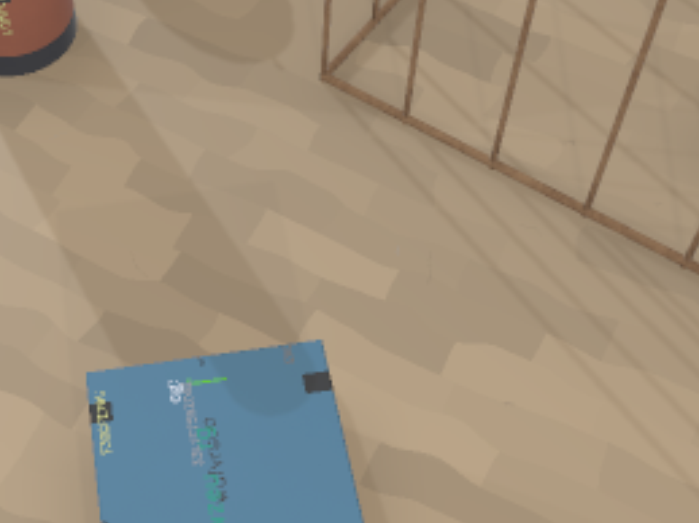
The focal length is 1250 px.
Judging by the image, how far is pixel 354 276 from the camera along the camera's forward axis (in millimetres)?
582

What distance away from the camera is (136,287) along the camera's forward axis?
572mm

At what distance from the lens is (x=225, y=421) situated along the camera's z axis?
46.4 cm

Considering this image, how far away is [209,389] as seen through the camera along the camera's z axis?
0.47 m

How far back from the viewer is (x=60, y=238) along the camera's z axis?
0.58 meters
